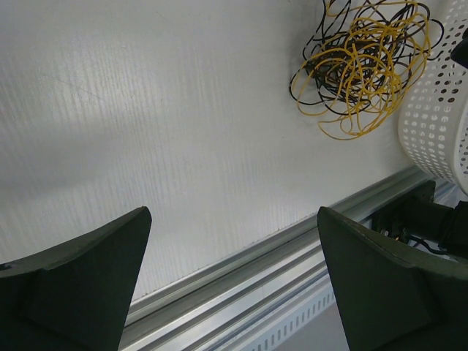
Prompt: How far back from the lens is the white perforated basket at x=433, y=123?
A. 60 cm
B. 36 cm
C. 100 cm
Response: B

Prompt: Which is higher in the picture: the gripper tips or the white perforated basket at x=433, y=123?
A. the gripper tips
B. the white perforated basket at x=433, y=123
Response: B

